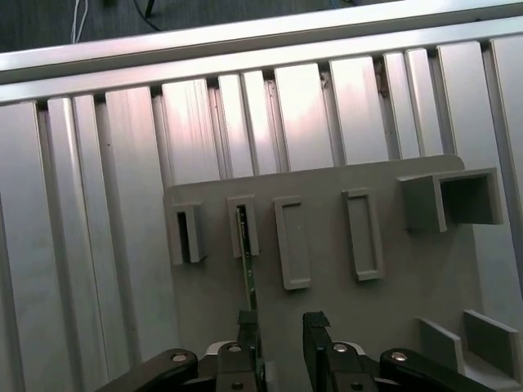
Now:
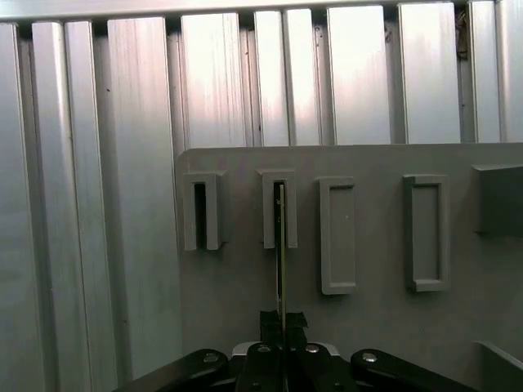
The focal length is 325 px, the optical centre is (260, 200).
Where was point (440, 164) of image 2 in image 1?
[372, 180]
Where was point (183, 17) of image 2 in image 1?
[163, 85]
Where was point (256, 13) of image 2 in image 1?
[219, 77]
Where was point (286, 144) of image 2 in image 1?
[250, 173]
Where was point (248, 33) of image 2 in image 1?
[215, 92]
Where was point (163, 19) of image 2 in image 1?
[148, 88]
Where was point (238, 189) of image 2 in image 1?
[214, 213]
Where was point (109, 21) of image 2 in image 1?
[107, 93]
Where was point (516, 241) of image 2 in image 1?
[439, 235]
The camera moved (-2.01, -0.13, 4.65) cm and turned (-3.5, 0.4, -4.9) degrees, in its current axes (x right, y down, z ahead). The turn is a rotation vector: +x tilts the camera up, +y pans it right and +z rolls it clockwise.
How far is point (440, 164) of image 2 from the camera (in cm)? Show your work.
Match in image 1: (372, 180)
Lens distortion: small
Without the rotation = (372, 180) rotated by (3.5, -0.4, 4.9) degrees = (372, 170)
Parallax in x = 372 - 440 = -68 px
Pixels from centre = 372 - 260 = 112 px
Depth = (focal length * move right - pixels from centre * move ahead) / parallax = (325 * (-2.01) - 112 * 4.65) / (-68) = (-653.25 - 520.8) / (-68) = -1174.05 / (-68) = 17.3 cm
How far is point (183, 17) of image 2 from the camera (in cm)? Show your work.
Match in image 1: (163, 85)
Lens distortion: small
Without the rotation = (163, 85) rotated by (3.5, -0.4, 4.9) degrees = (169, 54)
Parallax in y = 54 - 17 = 37 px
Pixels from centre = 54 - 200 = -146 px
Depth = (focal length * move down - pixels from centre * move ahead) / parallax = (325 * (-0.13) - (-146) * 4.65) / 37 = (-42.25 - (-678.9)) / 37 = 636.65 / 37 = 17.2 cm
